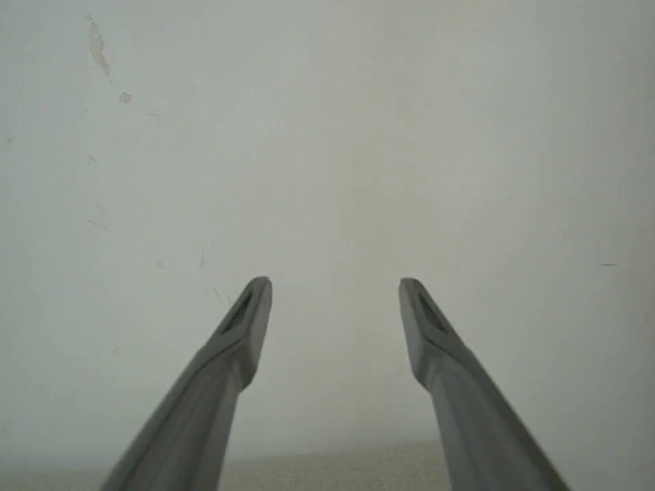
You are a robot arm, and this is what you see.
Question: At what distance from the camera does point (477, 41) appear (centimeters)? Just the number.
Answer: 48.1

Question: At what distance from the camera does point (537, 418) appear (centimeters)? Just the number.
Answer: 56.2

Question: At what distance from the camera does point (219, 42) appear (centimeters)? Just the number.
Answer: 47.5

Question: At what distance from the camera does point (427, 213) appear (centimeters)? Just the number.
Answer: 51.2

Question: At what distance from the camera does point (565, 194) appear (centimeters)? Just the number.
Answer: 51.4

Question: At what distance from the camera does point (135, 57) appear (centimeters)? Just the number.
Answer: 47.6

